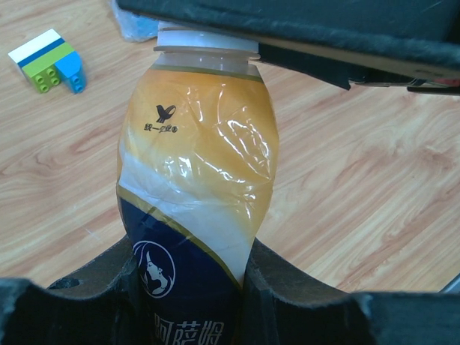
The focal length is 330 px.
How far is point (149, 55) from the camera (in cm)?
44.4
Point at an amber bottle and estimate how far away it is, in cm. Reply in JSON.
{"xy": [198, 187], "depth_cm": 7.7}
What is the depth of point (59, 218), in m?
0.350
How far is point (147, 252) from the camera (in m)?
0.086
